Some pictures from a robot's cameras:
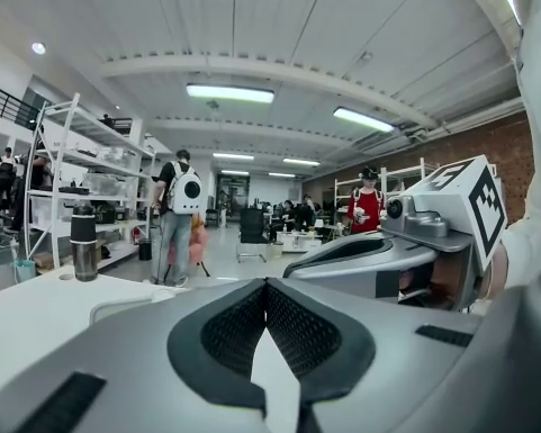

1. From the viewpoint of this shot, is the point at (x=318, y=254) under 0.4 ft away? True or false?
false
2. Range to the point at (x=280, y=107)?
9.2 ft
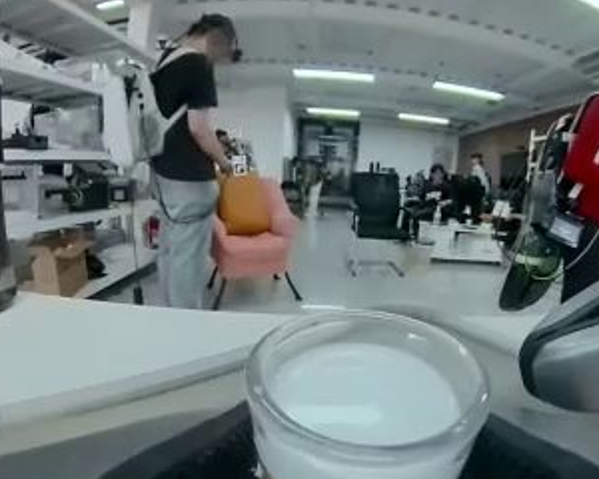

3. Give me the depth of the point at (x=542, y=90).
12.2 ft
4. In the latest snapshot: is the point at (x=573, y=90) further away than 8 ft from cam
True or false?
true
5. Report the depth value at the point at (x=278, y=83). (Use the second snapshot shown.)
16.3 ft
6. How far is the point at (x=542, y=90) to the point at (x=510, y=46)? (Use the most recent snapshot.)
5.7 ft
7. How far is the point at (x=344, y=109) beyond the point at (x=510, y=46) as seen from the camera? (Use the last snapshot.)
6.9 ft
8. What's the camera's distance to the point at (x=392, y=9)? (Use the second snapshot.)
9.3 ft
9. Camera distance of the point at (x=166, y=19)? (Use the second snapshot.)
10.4 ft
